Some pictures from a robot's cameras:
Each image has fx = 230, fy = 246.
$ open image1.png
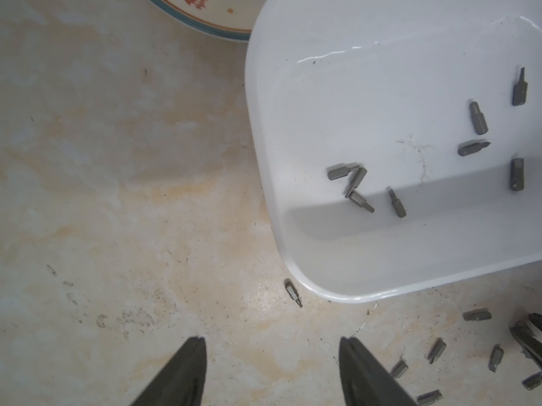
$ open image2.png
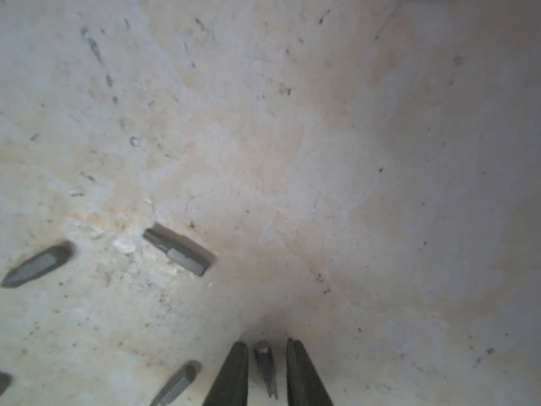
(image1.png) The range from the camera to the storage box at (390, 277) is 146 mm.
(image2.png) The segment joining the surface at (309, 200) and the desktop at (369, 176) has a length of 24 mm.
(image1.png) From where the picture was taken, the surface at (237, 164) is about 177 mm away.
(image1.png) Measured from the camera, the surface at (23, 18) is 148 mm away.
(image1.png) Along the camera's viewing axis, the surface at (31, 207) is 167 mm out.
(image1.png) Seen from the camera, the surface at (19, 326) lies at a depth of 181 mm.
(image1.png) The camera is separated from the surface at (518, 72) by 182 mm.
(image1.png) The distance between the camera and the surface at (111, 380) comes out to 198 mm.
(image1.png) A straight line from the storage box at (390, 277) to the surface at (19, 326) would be 296 mm long.
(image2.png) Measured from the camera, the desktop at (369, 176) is 85 mm away.
